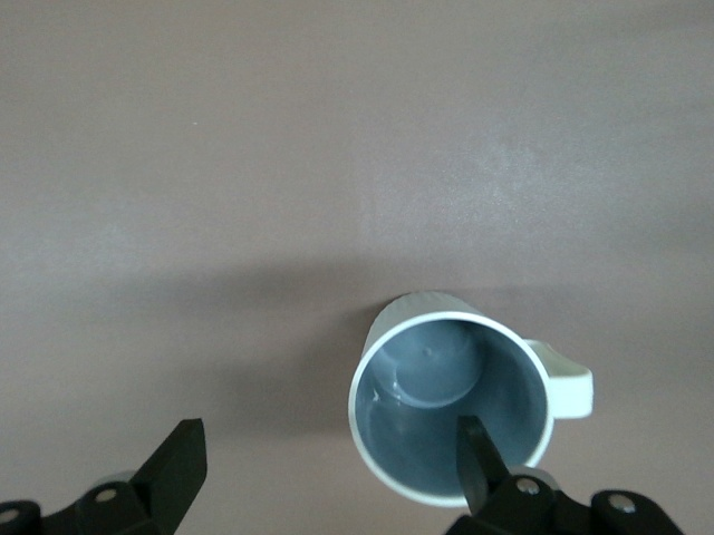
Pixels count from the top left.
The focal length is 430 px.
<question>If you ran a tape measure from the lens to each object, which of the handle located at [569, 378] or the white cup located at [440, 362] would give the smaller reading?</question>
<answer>the handle</answer>
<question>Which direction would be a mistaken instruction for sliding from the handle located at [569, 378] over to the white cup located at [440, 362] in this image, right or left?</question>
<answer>right</answer>
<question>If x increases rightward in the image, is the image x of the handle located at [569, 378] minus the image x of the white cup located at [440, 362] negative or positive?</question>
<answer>positive</answer>
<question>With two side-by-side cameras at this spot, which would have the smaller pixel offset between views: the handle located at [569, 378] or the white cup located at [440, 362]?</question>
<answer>the white cup</answer>
